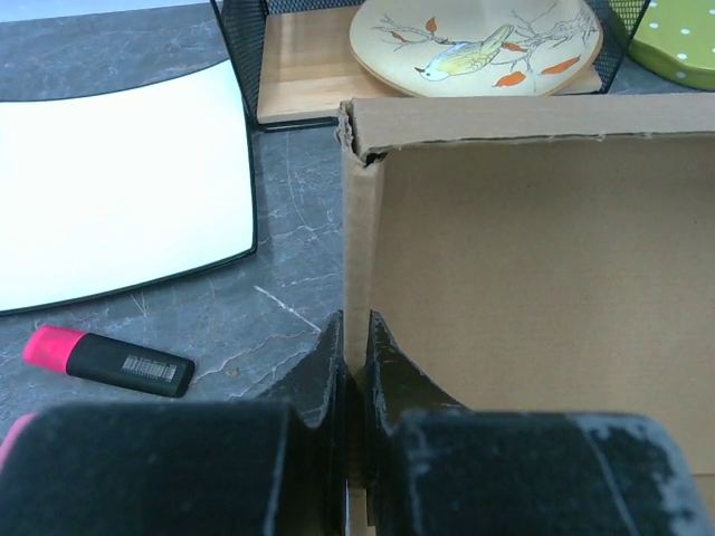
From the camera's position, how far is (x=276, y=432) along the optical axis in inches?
1.35

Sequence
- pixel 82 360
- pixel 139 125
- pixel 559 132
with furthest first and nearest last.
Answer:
pixel 139 125, pixel 82 360, pixel 559 132

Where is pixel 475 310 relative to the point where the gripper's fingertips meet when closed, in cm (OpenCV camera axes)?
(4.3, -0.3, 1.5)

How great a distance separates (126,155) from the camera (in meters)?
0.346

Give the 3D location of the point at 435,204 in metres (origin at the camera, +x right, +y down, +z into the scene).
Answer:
(0.024, -0.022, 0.150)

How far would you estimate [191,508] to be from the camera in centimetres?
3.0

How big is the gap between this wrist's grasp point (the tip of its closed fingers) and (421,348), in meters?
0.031

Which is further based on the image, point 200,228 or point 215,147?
point 215,147

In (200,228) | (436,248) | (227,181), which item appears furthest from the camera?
(227,181)

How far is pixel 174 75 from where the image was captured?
423mm

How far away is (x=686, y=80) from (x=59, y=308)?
20.16 inches

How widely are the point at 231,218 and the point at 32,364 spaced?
0.151 metres

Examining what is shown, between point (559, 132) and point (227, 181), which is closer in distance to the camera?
point (559, 132)

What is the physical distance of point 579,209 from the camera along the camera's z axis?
0.155 meters

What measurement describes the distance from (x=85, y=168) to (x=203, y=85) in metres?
0.119

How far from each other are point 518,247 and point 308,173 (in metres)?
0.221

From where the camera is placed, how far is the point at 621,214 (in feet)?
0.515

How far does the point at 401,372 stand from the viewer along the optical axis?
0.095 m

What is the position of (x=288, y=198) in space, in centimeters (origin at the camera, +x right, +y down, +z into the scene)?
(-5.7, -5.4, 33.3)

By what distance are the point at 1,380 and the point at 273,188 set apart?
0.713ft

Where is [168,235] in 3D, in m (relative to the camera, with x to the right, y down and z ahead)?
(-0.136, -0.024, 0.303)

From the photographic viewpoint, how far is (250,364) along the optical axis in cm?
26.9

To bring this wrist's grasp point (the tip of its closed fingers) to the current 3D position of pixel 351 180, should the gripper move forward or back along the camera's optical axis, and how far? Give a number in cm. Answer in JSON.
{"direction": "back", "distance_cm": 7.1}

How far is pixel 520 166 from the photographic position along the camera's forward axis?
0.147 metres

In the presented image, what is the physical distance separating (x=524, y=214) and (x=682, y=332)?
8.8 centimetres

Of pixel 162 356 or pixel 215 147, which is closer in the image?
pixel 162 356

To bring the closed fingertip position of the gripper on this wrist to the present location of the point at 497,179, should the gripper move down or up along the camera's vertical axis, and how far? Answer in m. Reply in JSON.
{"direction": "up", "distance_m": 0.049}
